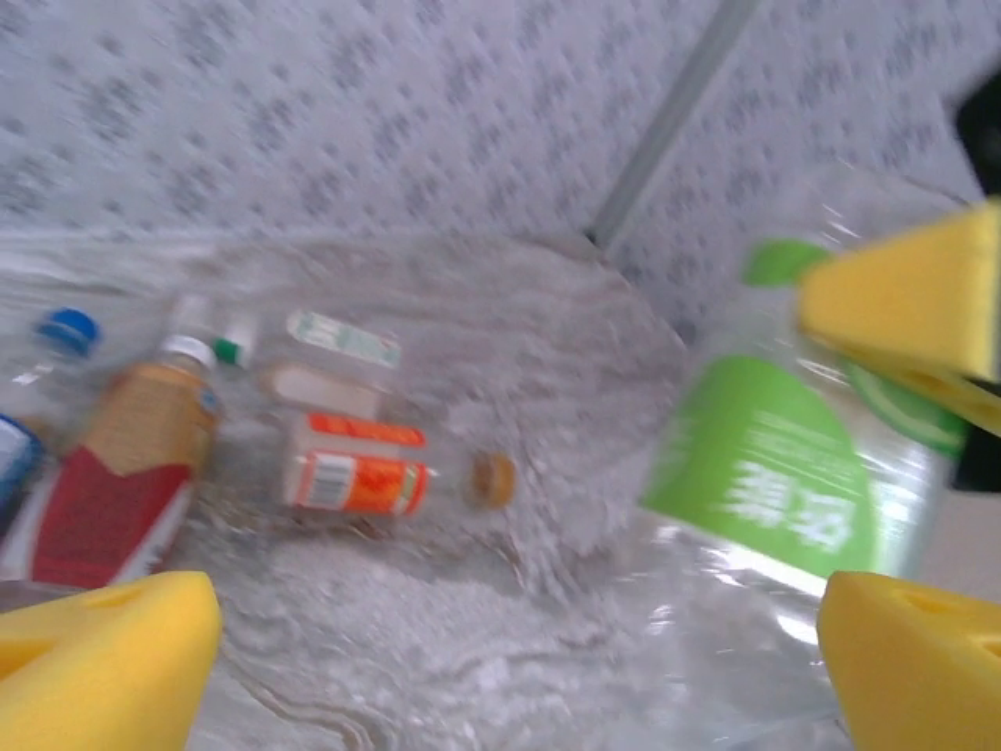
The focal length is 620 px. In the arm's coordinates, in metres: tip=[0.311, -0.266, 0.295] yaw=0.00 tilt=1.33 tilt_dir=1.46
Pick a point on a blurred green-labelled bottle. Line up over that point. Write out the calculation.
Blurred green-labelled bottle: pixel (751, 470)
Where the gripper would land: below the picture
Gap right in the picture ≈ 0.053 m
Gap up in the picture ≈ 0.040 m
Picture right, in the arm's axes = (cos(yaw), sin(yaw)) = (cos(0.00), sin(0.00)) = (1.000, 0.000)
Picture up, in the arm's axes = (-sin(yaw), cos(yaw)) = (0.000, 1.000)
Move = gap right × picture right + gap up × picture up = 0.053 × (1.000, 0.000) + 0.040 × (0.000, 1.000) = (0.053, 0.040) m
Goal = tip + move = (0.311, -0.266) + (0.053, 0.040) = (0.364, -0.226) m
Length of the move = √(0.053² + 0.040²) = 0.066 m
Lined up to begin with (within 0.02 m)? 0.066 ≥ 0.02, so no
